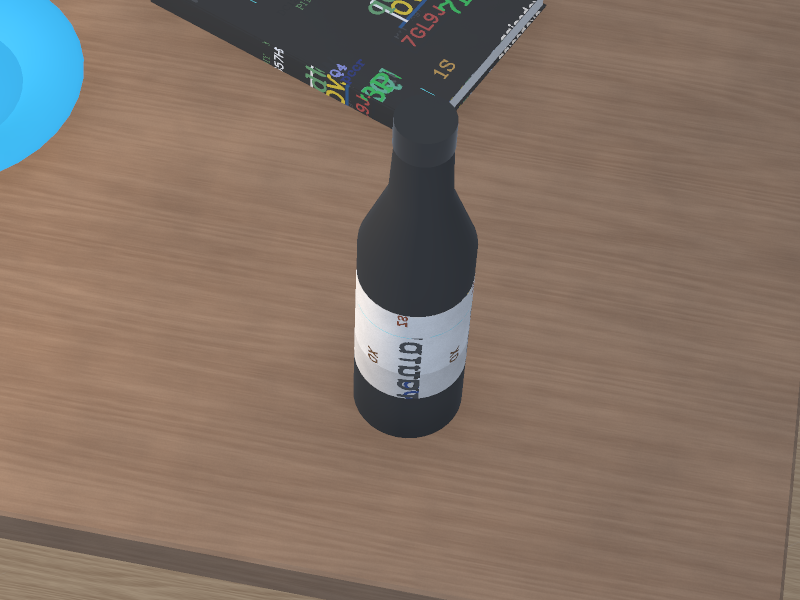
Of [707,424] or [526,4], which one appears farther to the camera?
[526,4]

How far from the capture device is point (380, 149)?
1209 mm

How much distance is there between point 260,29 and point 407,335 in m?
0.305

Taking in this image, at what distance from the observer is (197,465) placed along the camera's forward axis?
1.078m

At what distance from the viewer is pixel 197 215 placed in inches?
46.27

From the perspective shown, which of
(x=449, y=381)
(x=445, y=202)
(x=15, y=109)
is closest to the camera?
(x=445, y=202)

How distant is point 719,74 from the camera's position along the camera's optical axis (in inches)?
49.31

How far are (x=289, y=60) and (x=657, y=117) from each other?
228 mm

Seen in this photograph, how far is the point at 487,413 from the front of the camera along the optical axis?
1103 millimetres

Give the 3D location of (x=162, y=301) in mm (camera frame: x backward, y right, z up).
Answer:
(-1139, -134, -1)

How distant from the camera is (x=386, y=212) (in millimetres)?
965

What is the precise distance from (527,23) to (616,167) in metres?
0.125

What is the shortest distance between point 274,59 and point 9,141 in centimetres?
17.0

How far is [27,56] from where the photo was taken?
123.3 centimetres

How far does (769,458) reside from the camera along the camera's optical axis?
1.092m

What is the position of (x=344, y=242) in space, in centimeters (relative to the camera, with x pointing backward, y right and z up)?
(-116.7, -3.2, 3.3)

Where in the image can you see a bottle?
[415, 280]

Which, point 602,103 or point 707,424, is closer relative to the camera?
point 707,424
